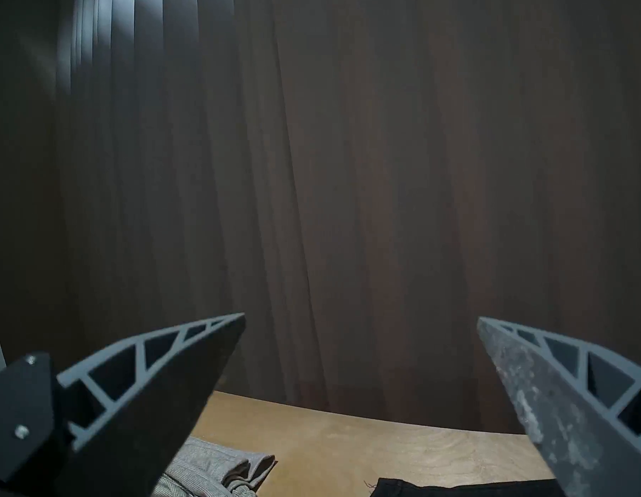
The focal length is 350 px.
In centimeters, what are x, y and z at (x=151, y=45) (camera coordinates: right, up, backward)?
(-73.3, 84.8, -136.1)

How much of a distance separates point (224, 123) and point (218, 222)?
348 mm

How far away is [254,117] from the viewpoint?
1.11 meters

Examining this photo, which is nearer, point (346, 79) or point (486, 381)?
point (486, 381)

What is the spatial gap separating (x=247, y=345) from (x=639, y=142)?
4.241ft

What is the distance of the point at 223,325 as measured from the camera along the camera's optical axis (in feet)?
0.33

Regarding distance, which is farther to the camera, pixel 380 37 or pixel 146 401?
pixel 380 37

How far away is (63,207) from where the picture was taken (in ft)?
6.45

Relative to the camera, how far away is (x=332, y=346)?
108.1 centimetres

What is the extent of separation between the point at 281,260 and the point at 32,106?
1.97 metres

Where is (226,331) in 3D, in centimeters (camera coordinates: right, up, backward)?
(-2.7, -2.4, -10.1)

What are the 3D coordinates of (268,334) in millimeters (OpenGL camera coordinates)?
(-182, -298, -1212)

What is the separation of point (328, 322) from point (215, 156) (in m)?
0.69

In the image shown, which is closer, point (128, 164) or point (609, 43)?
point (609, 43)

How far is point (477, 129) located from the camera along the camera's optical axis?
0.76 m

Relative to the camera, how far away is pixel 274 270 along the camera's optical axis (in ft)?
3.78

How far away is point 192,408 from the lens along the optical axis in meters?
0.09

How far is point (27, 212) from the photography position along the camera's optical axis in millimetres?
1822

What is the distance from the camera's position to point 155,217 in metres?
1.44

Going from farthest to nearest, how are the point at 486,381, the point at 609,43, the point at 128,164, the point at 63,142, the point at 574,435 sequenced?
1. the point at 63,142
2. the point at 128,164
3. the point at 486,381
4. the point at 609,43
5. the point at 574,435

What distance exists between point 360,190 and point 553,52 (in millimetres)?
580

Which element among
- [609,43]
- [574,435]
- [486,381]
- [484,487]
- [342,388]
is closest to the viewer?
[574,435]

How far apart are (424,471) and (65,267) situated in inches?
91.43
